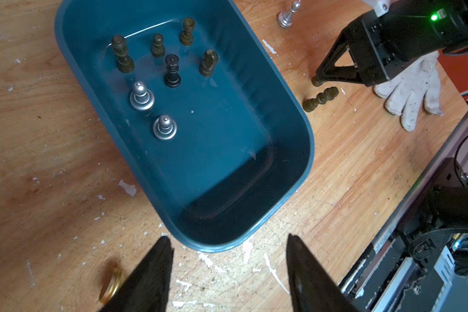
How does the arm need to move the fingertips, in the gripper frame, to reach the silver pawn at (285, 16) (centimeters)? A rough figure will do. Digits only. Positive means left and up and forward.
-9, 9, 29
